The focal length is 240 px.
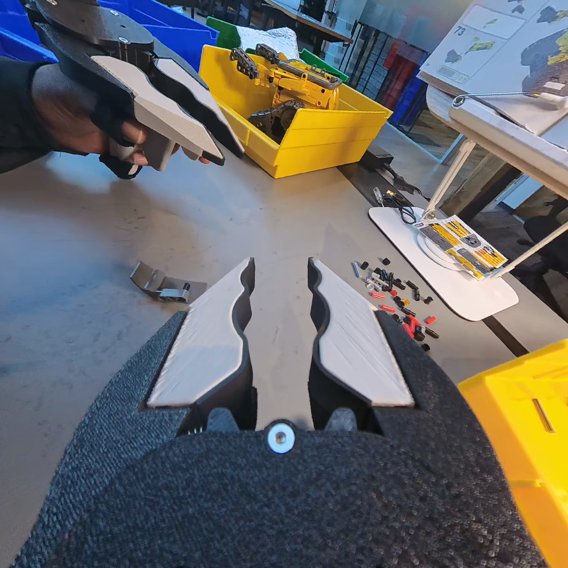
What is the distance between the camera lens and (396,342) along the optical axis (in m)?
0.080

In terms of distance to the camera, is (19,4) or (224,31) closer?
(19,4)

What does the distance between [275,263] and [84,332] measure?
0.565ft

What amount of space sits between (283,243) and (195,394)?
0.239 metres

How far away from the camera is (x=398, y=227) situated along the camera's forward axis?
0.388 meters

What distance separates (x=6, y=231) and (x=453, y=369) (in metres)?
0.425

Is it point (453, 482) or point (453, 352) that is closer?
point (453, 482)

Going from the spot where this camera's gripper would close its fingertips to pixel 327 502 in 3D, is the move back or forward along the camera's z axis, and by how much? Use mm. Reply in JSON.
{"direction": "back", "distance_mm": 110}

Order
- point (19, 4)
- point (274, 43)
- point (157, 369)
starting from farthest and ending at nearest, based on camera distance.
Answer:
point (274, 43), point (19, 4), point (157, 369)

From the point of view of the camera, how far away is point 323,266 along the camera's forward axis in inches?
4.82

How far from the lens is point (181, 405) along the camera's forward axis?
6.2 cm

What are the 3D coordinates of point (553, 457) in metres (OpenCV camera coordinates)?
(0.235, 0.151, 0.208)

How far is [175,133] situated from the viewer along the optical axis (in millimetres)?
167

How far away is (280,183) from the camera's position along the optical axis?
0.378 m

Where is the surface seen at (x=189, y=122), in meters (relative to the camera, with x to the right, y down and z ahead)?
(-0.066, -0.113, 0.167)

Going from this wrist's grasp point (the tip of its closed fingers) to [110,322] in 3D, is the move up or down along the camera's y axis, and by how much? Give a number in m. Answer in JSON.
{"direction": "down", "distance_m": 0.043}

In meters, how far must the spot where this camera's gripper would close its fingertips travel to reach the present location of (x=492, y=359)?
0.279

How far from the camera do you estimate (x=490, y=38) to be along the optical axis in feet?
0.875

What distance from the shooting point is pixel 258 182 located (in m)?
0.358

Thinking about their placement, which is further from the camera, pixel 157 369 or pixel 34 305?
pixel 34 305

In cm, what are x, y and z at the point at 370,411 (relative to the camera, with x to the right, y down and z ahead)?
(2.3, 3.3, 6.2)

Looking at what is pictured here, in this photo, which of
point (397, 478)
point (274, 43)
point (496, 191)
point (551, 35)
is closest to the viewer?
point (397, 478)

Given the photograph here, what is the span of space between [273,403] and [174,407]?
0.128m

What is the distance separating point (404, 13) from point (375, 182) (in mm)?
5255

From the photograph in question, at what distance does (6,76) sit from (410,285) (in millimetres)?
438

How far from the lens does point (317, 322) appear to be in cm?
11.3

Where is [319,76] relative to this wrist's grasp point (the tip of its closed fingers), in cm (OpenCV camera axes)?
(5.5, -30.9, 21.9)
